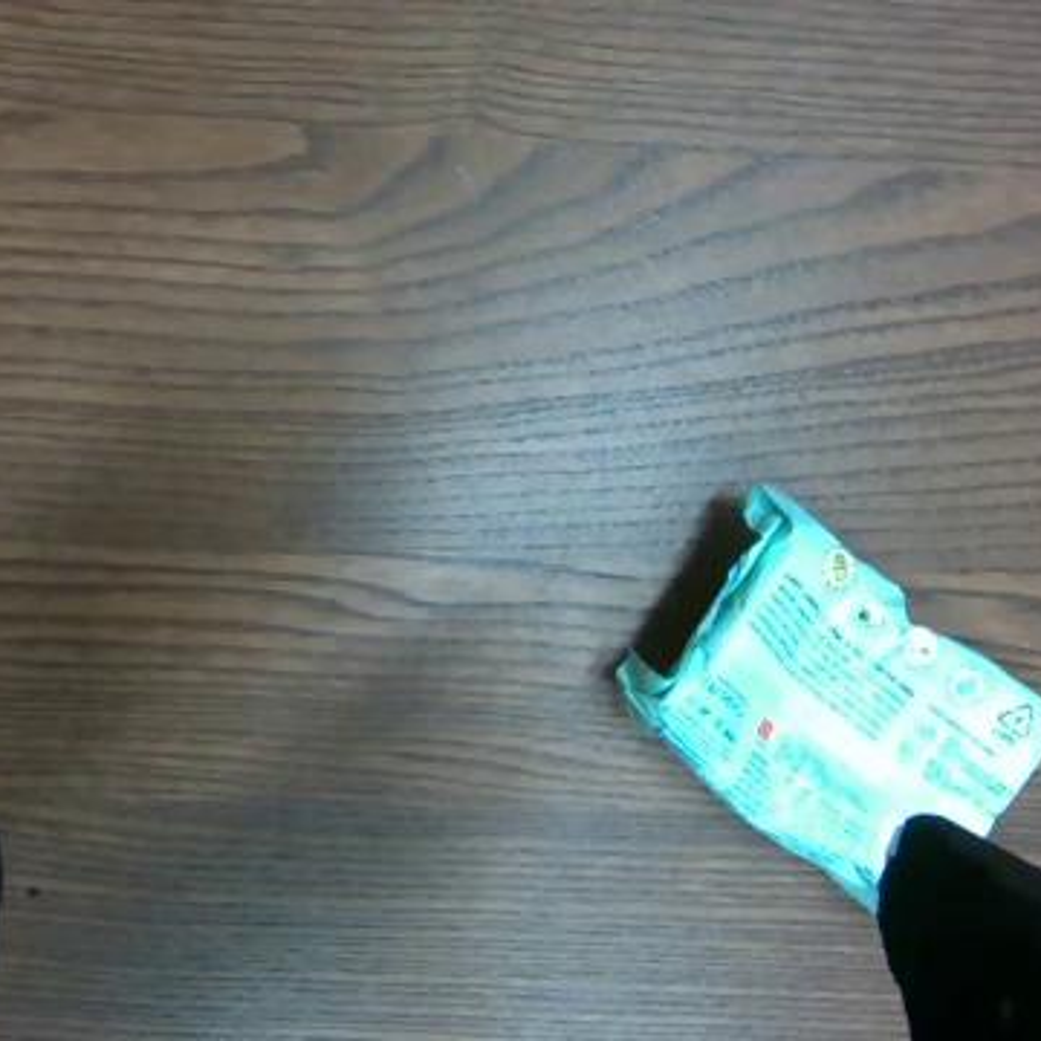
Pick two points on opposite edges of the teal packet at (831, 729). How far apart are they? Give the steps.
Physical span ≈ 6.8 cm
Edge pixels: (757, 826), (913, 625)
Apparent span = sqrt((913 - 757)^2 + (826 - 625)^2) = 254 px
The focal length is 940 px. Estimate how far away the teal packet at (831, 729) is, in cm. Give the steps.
Depth = focal length * physical span / apparent span = 940 * 6.8 / 254 = 25.2 cm
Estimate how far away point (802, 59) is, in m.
0.273
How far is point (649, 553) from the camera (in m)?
0.271
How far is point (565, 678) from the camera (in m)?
0.270
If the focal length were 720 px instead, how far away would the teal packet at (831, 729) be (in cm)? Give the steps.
Depth = focal length * physical span / apparent span = 720 * 6.8 / 254 = 19.3 cm
